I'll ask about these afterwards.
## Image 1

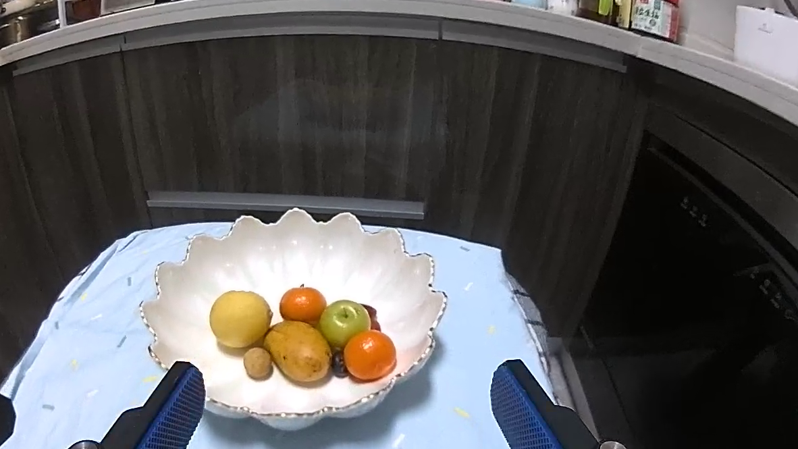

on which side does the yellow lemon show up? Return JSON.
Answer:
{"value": "left"}
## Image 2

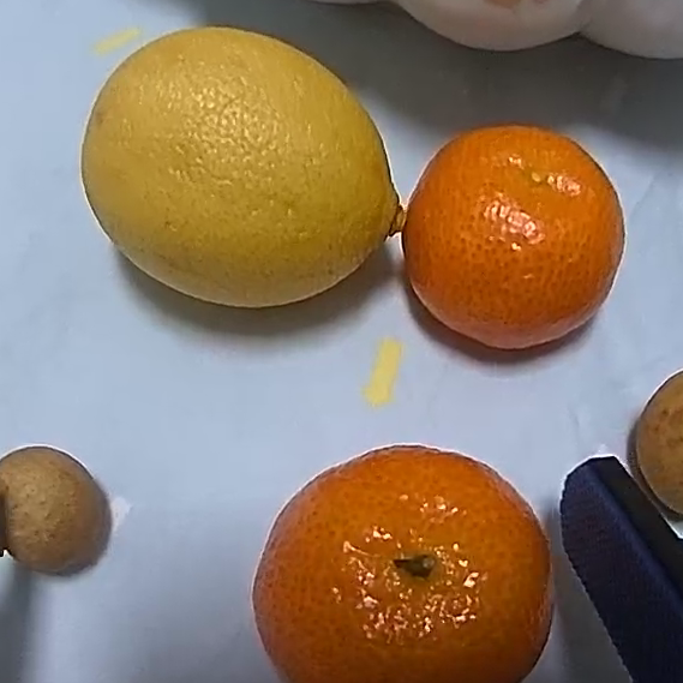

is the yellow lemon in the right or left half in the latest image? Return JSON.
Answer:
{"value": "left"}
